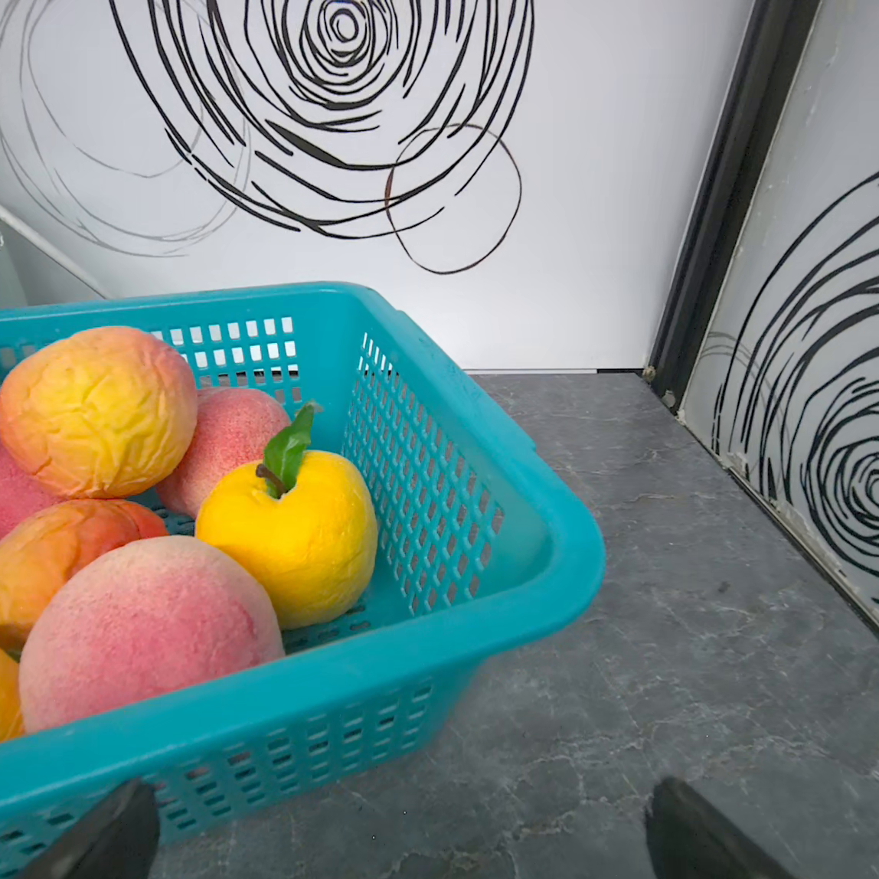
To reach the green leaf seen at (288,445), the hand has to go left.
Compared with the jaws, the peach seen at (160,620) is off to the left.
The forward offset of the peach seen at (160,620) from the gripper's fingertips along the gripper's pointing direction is 47 mm.
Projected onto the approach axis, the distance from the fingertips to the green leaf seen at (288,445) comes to 126 mm.
